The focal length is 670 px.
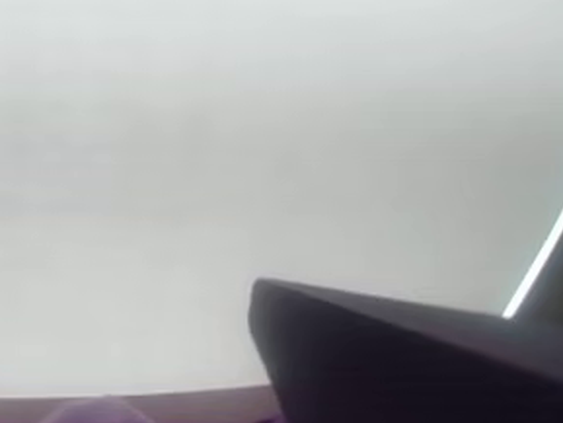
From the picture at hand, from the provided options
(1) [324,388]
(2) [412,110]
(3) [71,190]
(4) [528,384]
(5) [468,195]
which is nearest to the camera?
(4) [528,384]

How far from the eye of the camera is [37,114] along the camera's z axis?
351 millimetres

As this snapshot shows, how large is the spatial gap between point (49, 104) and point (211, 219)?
0.453 ft

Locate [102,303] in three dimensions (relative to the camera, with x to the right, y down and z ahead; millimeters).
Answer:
(-121, 64, 450)

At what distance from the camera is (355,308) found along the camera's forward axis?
0.087 meters

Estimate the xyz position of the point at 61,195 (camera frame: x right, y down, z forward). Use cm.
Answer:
(-13.2, -0.9, 38.9)

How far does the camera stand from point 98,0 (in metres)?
0.327

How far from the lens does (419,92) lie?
1.478 feet

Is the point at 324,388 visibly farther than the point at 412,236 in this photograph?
No

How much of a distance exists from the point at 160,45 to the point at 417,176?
0.229m

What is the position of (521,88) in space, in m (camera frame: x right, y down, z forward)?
(0.191, -0.085, 0.491)

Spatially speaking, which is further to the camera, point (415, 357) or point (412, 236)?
point (412, 236)

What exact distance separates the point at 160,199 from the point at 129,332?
11.7 centimetres

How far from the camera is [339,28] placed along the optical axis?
1.299ft

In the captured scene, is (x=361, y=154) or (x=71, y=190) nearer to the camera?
(x=71, y=190)

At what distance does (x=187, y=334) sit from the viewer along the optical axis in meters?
0.501

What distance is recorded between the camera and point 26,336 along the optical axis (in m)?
0.444

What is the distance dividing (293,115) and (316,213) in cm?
8.5

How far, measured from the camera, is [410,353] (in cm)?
7.7

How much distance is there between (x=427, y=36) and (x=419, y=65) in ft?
0.068

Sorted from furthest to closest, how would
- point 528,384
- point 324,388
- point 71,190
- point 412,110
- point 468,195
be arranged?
point 468,195 > point 412,110 > point 71,190 > point 324,388 > point 528,384

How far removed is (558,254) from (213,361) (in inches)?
14.05

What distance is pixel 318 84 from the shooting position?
41.3 cm
